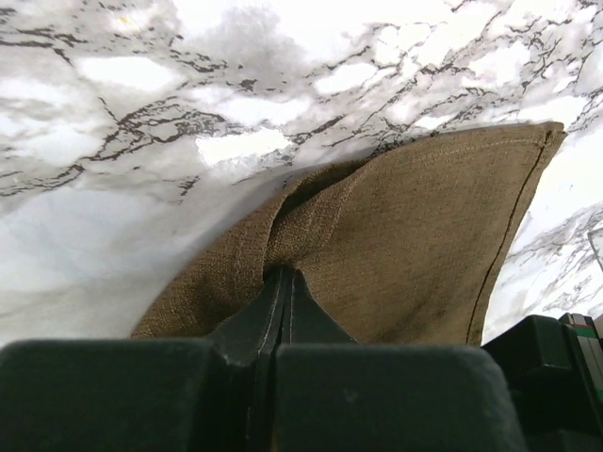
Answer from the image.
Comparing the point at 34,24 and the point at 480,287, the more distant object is the point at 480,287.
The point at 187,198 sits 11.9 cm from the camera.
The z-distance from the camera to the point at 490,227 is 20.6 cm.
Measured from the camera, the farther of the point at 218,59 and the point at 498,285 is the point at 498,285.
